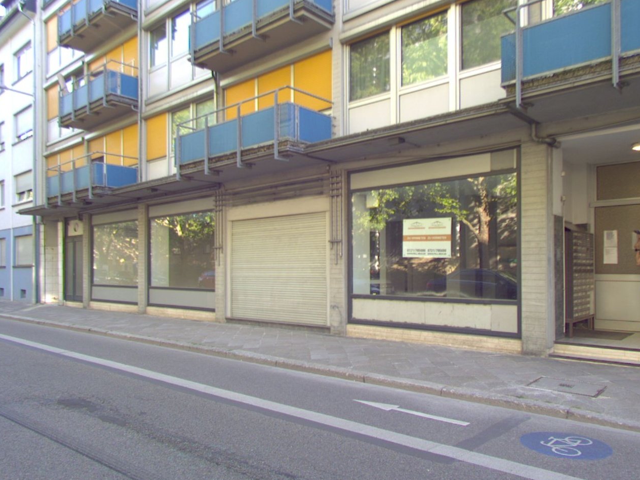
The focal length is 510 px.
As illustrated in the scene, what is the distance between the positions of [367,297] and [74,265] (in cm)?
1383

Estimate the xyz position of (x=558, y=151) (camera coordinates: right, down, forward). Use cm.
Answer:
(384, -139, 817)

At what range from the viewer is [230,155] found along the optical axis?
10.8m

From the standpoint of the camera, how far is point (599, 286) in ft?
31.0

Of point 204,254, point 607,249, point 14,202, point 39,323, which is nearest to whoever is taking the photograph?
point 607,249

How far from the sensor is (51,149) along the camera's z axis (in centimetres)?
2101

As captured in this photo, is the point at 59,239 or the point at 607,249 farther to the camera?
the point at 59,239

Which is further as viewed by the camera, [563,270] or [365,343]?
[365,343]

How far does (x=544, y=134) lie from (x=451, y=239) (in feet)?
7.22

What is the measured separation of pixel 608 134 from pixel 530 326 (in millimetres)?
3069

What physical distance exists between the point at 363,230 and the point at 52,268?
16.1 meters

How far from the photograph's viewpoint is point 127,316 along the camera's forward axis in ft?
52.0

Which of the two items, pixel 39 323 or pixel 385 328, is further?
pixel 39 323

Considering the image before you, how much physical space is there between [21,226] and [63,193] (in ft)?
26.8

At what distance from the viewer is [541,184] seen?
784 centimetres

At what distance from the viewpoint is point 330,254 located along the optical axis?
1075 centimetres

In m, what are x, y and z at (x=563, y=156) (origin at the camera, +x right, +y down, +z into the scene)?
(4.01, -1.34, 8.36)

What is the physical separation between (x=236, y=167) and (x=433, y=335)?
538 cm

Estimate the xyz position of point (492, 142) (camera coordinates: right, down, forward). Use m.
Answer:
(2.84, -1.57, 8.39)

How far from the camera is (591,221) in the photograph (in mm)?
9550

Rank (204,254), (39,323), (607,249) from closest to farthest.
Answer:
(607,249) → (39,323) → (204,254)

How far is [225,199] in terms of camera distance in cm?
1290

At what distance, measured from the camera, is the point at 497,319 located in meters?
8.33
